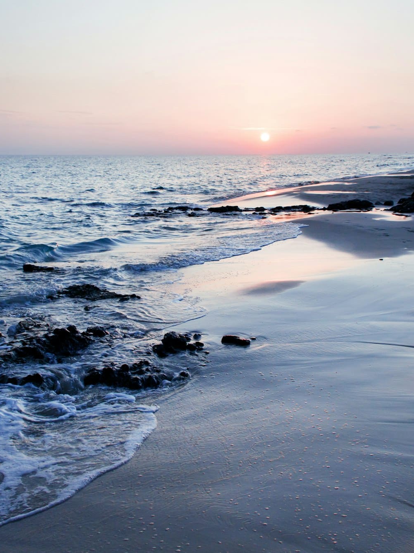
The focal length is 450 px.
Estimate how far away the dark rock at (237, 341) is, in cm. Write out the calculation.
Endpoints: (221, 339), (251, 341)
Actual size ≈ 38.6 cm
Size in the image = √((251 - 221)² + (341 - 339)²) = 30 px
Distance = focal length · actual size / size in the image = 450 · 38.6 / 30 = 579.0 cm
